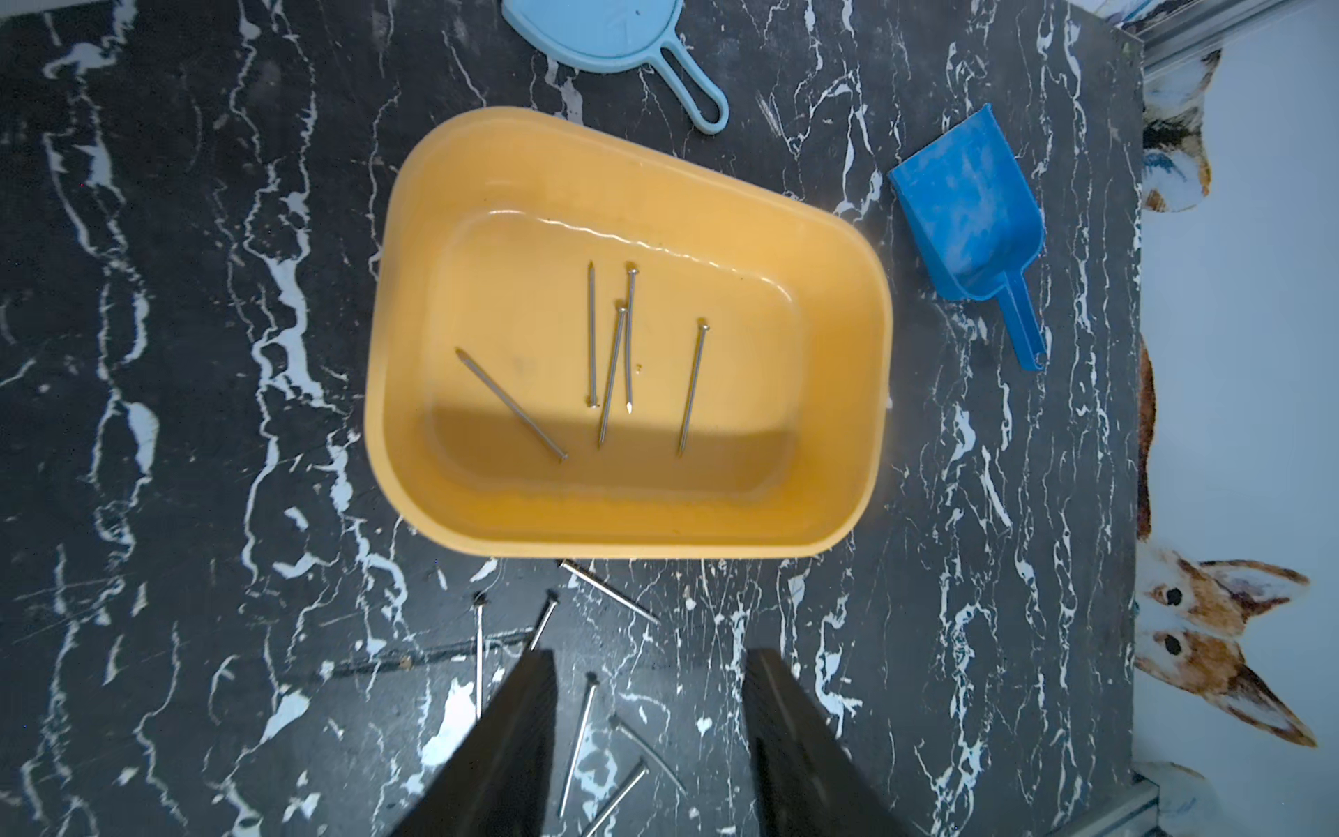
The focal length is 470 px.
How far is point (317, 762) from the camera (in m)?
0.216
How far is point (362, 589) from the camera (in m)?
0.221
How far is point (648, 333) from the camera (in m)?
0.266
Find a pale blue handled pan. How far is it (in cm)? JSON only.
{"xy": [600, 28], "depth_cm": 24.9}
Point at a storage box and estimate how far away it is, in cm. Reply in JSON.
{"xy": [406, 291], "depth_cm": 18.2}
